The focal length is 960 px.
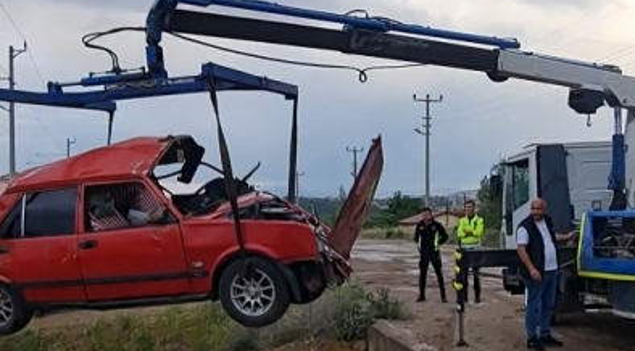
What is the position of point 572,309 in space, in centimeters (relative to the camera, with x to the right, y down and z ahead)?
(344, 182, 1307)

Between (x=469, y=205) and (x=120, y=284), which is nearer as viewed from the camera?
(x=120, y=284)

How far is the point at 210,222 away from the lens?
9201 millimetres

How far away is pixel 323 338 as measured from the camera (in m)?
15.7

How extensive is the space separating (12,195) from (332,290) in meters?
7.25

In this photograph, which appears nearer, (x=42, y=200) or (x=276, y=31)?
(x=42, y=200)

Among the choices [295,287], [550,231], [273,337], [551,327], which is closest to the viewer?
[295,287]

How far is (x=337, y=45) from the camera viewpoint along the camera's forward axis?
11867 millimetres

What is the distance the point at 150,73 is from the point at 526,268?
4.59 m

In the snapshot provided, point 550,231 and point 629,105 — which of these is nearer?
point 550,231

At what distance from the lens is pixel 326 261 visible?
372 inches

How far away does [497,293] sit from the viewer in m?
18.2

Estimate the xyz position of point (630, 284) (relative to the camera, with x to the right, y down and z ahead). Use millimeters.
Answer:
(3413, 1189, 10617)

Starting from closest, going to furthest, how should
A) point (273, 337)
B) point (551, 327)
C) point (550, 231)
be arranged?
1. point (550, 231)
2. point (551, 327)
3. point (273, 337)

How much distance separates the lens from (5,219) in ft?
32.0

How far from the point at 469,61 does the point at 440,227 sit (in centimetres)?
392

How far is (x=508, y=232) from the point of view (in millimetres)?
16291

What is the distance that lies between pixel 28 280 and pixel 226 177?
2.49m

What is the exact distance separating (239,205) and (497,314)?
623cm

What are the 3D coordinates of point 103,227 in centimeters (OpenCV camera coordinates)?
(-215, 53, 951)

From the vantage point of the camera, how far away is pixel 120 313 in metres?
23.4

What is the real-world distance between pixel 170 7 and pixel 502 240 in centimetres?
869

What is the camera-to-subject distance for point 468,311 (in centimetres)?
1474
